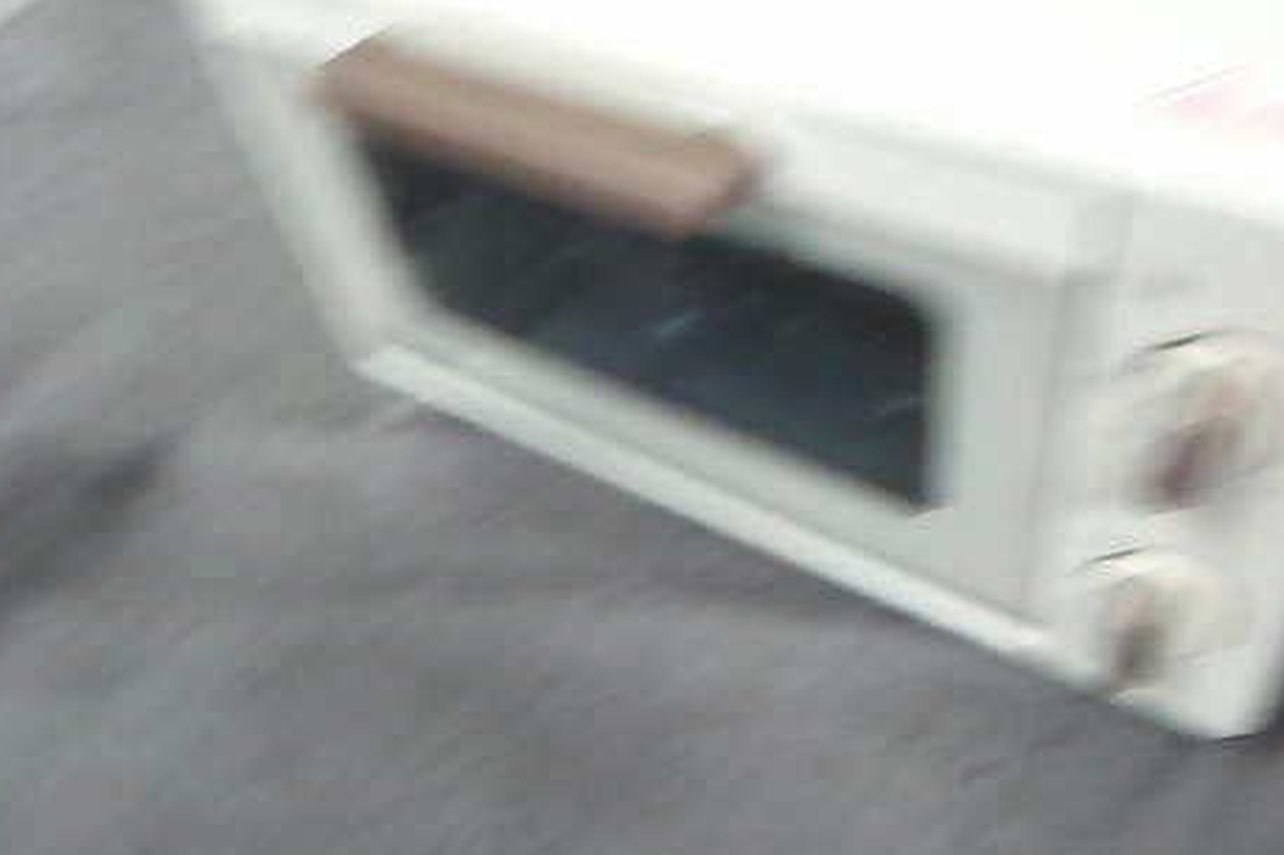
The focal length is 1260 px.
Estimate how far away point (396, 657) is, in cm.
47.2
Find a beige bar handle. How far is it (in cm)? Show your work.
Position in the image: (646, 175)
Endpoints: (520, 185), (544, 96)
Size in pixels = √((544 − 520)² + (185 − 96)²) = 92 px
Real size ≈ 2.3 cm
Depth = focal length × real size / size in pixels = 1260 × 2.3 / 92 = 31.5 cm
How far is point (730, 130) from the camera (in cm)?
30.2
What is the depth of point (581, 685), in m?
0.449
